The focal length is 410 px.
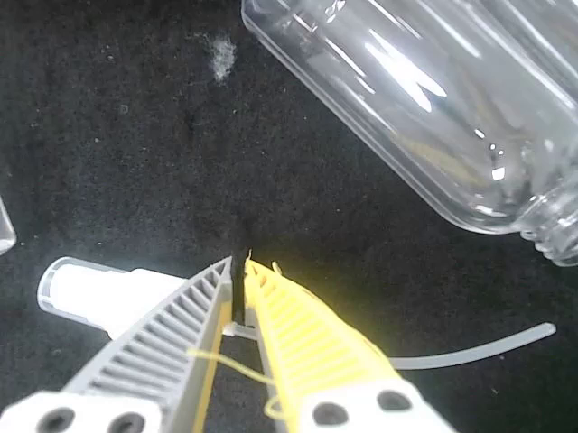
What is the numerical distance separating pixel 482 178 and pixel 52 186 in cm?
14.2

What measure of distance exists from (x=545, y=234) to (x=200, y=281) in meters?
0.104

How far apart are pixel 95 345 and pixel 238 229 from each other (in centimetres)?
6.1

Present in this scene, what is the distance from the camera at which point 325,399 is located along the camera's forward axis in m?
0.075

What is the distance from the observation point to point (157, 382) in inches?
3.21

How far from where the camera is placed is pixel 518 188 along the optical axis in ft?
0.412

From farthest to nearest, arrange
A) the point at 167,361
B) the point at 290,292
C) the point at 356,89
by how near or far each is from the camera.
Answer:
the point at 356,89
the point at 290,292
the point at 167,361

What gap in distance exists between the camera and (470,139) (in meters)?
0.129

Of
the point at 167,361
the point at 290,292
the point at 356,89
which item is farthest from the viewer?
the point at 356,89

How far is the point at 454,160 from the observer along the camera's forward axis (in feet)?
0.422

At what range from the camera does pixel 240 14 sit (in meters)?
0.140

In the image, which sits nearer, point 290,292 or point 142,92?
point 290,292

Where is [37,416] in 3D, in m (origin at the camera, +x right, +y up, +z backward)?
(-0.040, -0.034, -0.068)

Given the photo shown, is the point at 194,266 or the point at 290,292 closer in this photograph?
the point at 290,292

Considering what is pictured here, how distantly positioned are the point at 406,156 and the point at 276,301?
0.206ft

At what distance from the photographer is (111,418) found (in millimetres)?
68

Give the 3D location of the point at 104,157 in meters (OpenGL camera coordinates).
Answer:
(-0.060, 0.018, -0.141)

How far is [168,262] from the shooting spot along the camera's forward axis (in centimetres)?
13.7

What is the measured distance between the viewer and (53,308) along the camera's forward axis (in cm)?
13.9

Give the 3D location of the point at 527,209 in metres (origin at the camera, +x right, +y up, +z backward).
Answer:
(0.075, 0.000, -0.125)

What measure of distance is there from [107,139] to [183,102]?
1.16 inches

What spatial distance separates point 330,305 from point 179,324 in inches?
2.07
